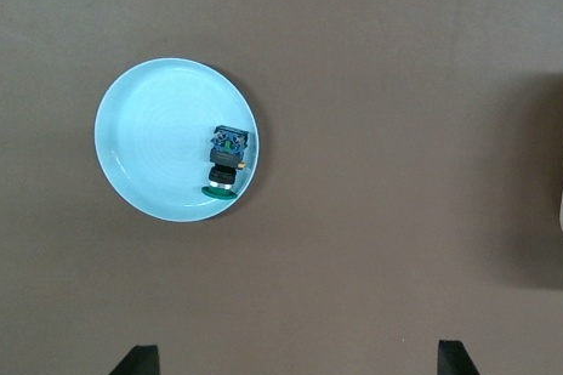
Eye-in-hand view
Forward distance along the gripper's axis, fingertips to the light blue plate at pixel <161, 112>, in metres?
0.378 metres forward.

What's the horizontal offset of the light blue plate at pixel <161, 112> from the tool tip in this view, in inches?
Just about 7.2 inches to the left.

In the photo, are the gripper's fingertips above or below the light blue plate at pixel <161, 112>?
In the photo, the gripper's fingertips are below the light blue plate at pixel <161, 112>.

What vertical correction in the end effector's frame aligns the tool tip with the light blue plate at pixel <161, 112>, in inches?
Move 3.9 inches up.

